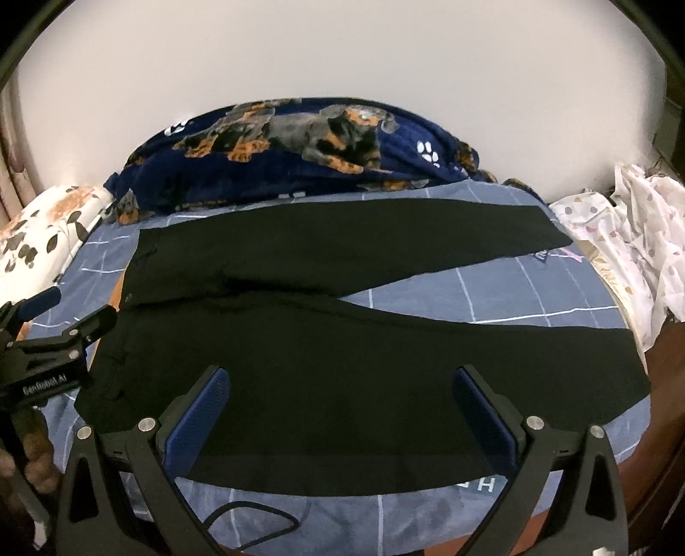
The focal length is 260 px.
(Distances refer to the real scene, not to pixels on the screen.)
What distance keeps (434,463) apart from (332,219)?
0.341 meters

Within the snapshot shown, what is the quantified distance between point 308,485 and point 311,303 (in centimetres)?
18.2

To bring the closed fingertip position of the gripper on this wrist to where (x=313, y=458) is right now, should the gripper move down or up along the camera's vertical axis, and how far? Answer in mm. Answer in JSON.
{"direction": "down", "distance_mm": 101}

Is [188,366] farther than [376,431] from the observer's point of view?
Yes

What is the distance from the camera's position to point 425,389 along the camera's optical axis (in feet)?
0.731

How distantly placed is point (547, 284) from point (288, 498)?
0.435 metres

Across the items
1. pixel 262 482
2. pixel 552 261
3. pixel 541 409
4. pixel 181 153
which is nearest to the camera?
pixel 262 482

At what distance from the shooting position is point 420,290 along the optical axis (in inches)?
12.20

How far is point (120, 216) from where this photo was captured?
0.424 m

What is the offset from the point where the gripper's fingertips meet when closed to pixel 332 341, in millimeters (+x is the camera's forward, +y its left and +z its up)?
(127, 10, -15)

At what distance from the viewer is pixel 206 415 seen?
0.278 ft

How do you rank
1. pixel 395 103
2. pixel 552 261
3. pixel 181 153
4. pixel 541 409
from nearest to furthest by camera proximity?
pixel 541 409, pixel 552 261, pixel 181 153, pixel 395 103

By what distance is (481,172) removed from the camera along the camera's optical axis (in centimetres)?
55.9

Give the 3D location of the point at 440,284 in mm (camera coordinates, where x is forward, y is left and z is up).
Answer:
(316, -126, 7)

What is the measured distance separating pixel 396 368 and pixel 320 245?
7.42 inches

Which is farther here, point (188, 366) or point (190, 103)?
point (190, 103)

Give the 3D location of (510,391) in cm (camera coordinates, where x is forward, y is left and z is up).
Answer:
(21.4, -17.5, -10.4)

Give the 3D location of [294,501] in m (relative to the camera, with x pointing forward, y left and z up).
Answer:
(0.160, 0.038, -0.172)

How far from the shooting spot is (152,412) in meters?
0.191

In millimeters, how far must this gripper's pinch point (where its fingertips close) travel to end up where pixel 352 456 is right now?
115

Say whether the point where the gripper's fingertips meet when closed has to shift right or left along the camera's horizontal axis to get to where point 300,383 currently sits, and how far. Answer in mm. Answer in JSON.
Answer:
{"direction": "left", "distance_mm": 38}

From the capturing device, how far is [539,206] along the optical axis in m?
0.462

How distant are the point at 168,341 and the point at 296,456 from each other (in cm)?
18.6

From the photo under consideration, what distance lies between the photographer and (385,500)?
160 millimetres

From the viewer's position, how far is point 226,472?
0.545ft

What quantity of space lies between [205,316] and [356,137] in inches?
14.31

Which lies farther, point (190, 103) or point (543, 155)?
point (543, 155)
